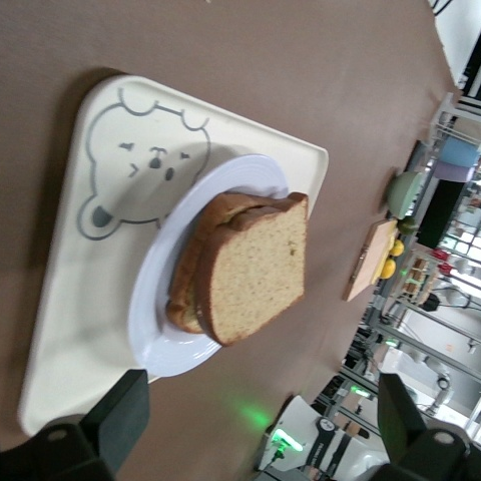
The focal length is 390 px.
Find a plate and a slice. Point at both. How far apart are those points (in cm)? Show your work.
Plate: pixel (163, 350), depth ~ 34.4 cm
Slice: pixel (249, 280), depth ~ 33.1 cm
Gap across the image ~ 10.0 cm
Depth gap = 34.4 - 33.1 = 1.3 cm
Total distance = sqrt(gap across the image**2 + depth gap**2) = sqrt(10.0**2 + 1.3**2) = 10.1 cm
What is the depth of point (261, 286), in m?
0.348
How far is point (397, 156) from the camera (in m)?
0.956
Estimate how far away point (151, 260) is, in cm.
27.0
